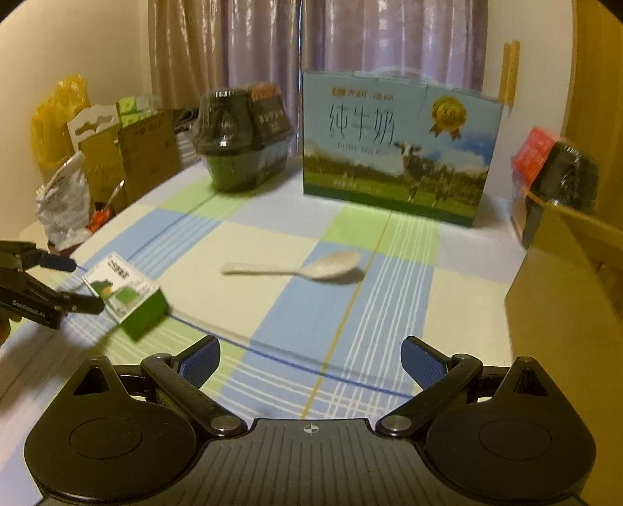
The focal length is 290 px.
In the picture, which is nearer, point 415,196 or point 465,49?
point 415,196

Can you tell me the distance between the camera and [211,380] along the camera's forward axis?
21.8 cm

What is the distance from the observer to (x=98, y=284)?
258mm

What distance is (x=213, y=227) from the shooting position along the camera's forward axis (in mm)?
391

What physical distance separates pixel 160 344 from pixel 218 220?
0.708ft

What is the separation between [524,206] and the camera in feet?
1.101

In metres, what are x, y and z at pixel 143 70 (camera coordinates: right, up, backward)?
(-1.058, 1.269, -1.309)

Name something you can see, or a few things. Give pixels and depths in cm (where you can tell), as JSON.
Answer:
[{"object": "spoon", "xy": [296, 267], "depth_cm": 32.6}, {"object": "open cardboard box", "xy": [569, 288]}, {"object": "milk carton box", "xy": [397, 146], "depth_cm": 35.7}]

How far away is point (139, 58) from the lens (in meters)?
1.253

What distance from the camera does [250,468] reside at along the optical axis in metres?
0.044

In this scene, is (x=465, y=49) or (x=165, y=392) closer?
(x=165, y=392)

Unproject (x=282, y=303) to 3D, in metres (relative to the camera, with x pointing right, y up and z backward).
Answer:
(-0.026, -0.034, -0.285)

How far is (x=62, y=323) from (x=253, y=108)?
0.395 m

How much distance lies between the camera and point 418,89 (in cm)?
29.8

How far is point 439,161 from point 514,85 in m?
0.608

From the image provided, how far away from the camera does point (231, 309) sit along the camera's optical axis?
278 millimetres

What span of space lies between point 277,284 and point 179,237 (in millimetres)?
171

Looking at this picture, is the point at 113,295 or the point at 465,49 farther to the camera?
the point at 465,49
